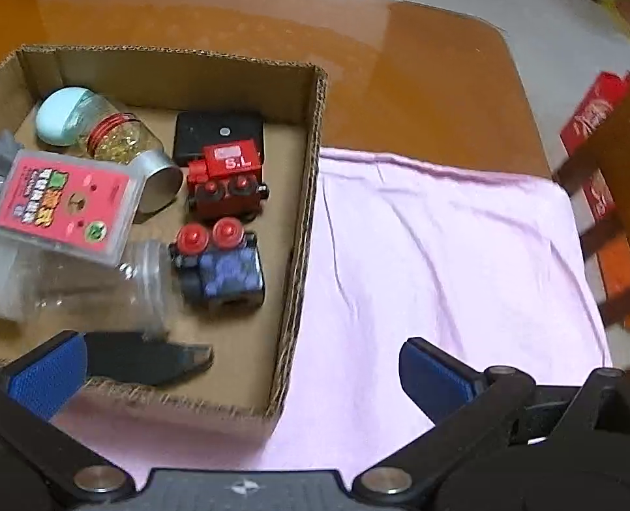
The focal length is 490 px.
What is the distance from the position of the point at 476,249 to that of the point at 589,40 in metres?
2.441

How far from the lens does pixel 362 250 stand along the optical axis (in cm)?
34.8

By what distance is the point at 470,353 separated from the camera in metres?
0.318

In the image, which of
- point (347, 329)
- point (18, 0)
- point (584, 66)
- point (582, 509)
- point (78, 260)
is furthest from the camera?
point (584, 66)

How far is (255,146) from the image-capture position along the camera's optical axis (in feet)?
1.155

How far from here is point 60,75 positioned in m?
0.333

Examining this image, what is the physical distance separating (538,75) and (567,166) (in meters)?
1.571

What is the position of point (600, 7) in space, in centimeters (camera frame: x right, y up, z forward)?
(185.3, 147.8, 235.6)

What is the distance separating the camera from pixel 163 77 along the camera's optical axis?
0.342 m

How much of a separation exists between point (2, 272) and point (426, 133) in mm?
355

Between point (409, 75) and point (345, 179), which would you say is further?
point (409, 75)

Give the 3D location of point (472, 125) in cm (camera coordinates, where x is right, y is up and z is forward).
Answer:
(15.3, 12.1, 43.6)

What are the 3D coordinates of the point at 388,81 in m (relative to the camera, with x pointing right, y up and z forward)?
(0.075, 0.168, 0.448)

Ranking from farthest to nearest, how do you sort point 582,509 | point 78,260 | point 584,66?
point 584,66 → point 78,260 → point 582,509

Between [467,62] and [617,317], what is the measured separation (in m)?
0.316

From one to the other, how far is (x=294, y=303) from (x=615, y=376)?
169 millimetres

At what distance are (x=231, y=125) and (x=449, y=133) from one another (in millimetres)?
199

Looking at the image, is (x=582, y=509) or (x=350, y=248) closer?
(x=582, y=509)

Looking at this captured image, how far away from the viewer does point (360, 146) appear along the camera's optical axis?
1.307 feet

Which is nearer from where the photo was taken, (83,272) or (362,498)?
(362,498)

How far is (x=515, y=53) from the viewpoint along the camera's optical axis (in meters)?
1.840

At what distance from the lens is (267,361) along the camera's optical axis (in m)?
0.285

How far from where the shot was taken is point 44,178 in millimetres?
242
